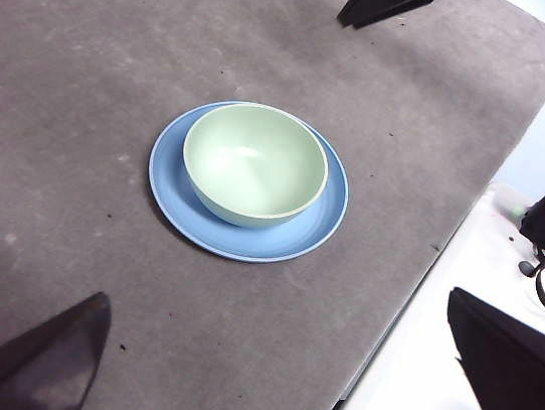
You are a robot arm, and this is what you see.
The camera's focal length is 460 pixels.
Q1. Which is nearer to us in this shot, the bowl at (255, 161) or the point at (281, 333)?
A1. The point at (281, 333).

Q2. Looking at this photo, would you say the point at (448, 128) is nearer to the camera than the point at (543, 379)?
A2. No.

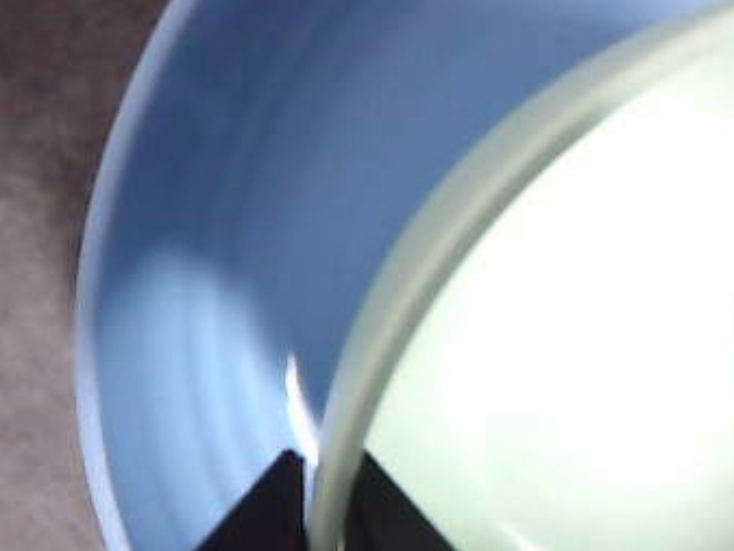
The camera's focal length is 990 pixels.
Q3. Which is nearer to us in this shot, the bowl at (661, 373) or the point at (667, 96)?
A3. The point at (667, 96).

